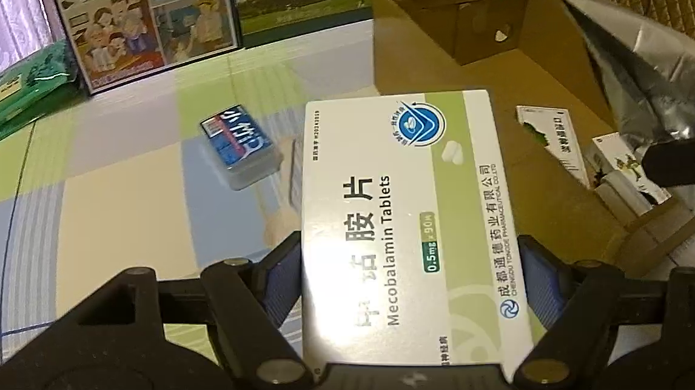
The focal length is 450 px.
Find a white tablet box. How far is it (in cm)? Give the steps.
Pixel: (409, 223)
Opposite edges: (302, 230), (514, 228)
Apparent size = √((514 - 302)² + (230 - 228)²) = 212 px
Actual size ≈ 6.8 cm
Distance = focal length · actual size / apparent size = 450 · 6.8 / 212 = 14.4 cm
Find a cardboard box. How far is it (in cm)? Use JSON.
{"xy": [478, 36], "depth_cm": 53.7}
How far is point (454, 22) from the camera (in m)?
0.504
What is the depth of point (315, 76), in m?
0.529
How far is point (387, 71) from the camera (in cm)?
46.6
